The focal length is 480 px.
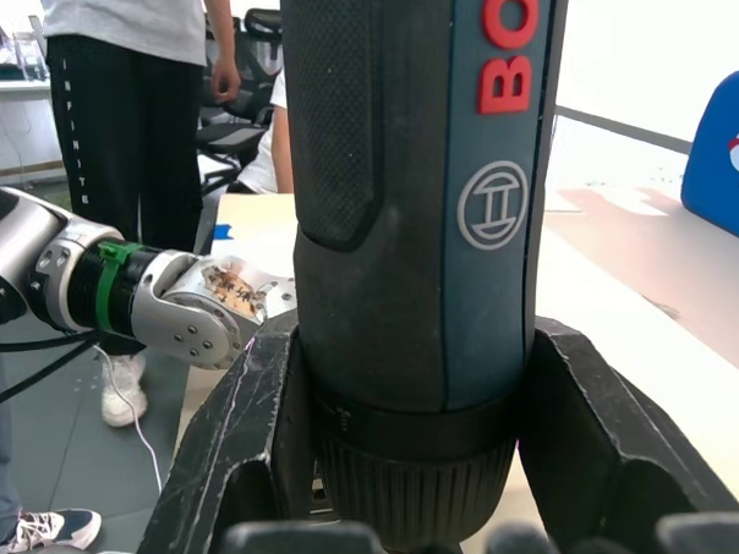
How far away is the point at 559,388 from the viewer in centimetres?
6.8

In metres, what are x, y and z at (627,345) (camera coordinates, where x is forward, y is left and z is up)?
(0.360, -0.195, -0.052)

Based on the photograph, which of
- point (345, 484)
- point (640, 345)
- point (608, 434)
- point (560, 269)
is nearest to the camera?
point (608, 434)

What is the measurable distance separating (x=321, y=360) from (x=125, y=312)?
227mm

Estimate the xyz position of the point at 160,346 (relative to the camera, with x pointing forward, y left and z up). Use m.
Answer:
(0.267, 0.115, -0.038)

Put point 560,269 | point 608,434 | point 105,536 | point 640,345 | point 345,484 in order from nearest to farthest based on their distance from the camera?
point 608,434 < point 345,484 < point 640,345 < point 560,269 < point 105,536

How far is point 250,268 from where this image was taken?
0.275 metres

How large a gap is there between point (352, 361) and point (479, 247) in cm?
2.4

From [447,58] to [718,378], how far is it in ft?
1.230

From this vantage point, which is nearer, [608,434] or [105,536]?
[608,434]

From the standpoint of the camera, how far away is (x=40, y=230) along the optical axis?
278mm

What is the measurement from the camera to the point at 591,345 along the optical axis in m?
0.071

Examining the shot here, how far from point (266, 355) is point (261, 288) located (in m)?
0.201

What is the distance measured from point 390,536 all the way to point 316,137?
0.217ft

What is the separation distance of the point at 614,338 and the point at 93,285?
0.360m

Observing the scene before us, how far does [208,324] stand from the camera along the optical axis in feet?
0.817

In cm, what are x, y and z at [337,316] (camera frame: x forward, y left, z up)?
(6.7, 0.4, -0.5)

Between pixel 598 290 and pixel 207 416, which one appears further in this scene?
pixel 598 290

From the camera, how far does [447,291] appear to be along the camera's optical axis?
0.202ft

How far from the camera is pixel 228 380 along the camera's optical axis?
2.66 inches

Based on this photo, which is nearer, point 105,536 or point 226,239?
point 226,239

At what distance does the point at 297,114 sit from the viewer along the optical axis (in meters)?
0.062

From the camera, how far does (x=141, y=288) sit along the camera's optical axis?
259 mm
